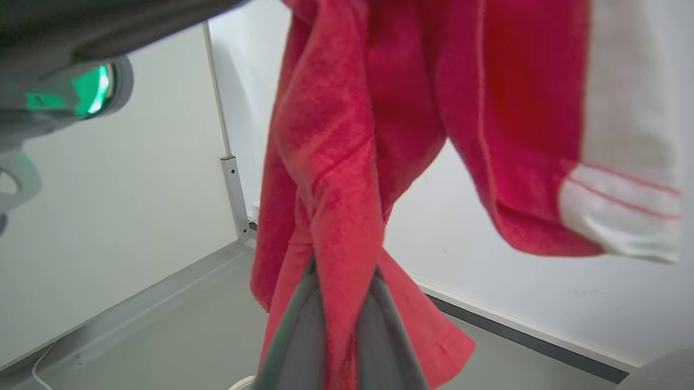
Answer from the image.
**Camera distance of the surface at x=190, y=258 (mm)?**
approximately 834 millimetres

**Checking: how far is the surface at x=542, y=363 from my camera right now (mm)?**
approximately 577 millimetres

**please estimate depth for the surface at x=466, y=315
I need it in mm.**
approximately 700 millimetres

**How do the surface at x=178, y=146 and the surface at x=521, y=329 compare, which is closer to the camera?**
the surface at x=521, y=329

**So how far is the surface at x=598, y=344 from the surface at x=190, y=258 (mm)?**
approximately 1113 millimetres

